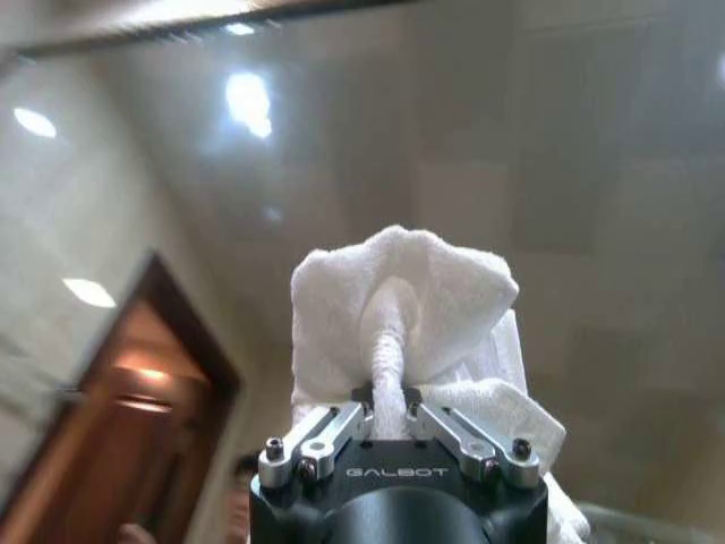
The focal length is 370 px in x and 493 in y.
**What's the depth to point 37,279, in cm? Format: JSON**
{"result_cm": 100.4}

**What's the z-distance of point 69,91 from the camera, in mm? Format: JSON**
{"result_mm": 1058}

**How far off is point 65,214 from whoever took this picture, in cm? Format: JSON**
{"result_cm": 105.9}

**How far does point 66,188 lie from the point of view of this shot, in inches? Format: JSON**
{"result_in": 41.7}

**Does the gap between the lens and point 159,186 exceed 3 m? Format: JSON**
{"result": false}

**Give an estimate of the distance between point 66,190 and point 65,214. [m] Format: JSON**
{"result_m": 0.052}

